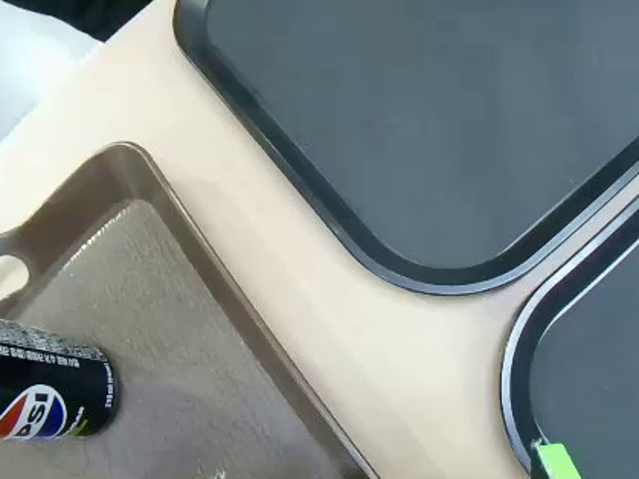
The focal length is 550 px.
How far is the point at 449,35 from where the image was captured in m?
0.27

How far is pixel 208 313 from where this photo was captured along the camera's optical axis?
0.849ft

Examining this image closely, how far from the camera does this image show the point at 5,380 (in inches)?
7.13

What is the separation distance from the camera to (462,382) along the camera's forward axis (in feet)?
0.75

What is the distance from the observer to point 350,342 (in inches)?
9.55

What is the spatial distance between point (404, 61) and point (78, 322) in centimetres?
21.7

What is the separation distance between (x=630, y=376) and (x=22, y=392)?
25.8cm

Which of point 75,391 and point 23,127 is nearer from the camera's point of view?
point 75,391

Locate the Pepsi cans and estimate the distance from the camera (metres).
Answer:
[22, 388], 0.190 metres

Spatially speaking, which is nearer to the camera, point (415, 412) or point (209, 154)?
point (415, 412)

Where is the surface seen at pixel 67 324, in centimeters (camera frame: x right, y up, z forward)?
(-13.7, -4.2, 27.5)

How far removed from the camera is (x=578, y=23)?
25.7 cm

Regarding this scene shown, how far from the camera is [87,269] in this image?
0.28 meters

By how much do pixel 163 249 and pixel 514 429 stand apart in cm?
18.8

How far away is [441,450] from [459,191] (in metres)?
0.12

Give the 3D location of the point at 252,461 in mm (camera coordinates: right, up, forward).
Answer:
(-32, -101, 237)

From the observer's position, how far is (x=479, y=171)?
24.8cm
